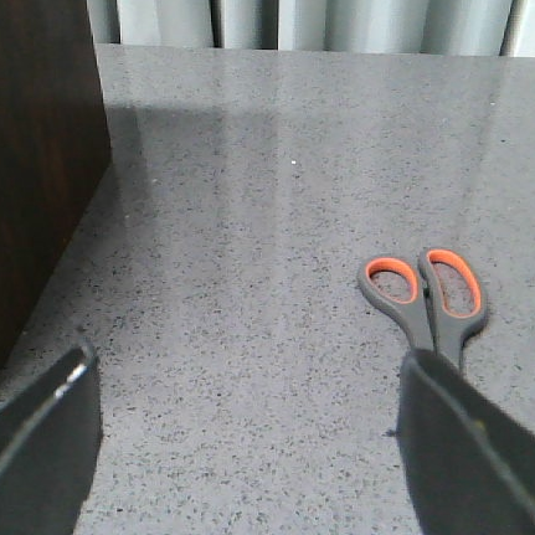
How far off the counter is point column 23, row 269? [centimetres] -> Approx. 3.5 cm
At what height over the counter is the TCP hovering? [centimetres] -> Approx. 18.0 cm
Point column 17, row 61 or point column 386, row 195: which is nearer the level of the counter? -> Point column 386, row 195
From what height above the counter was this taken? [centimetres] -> Approx. 27.7 cm
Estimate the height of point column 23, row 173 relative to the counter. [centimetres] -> Approx. 8.5 cm
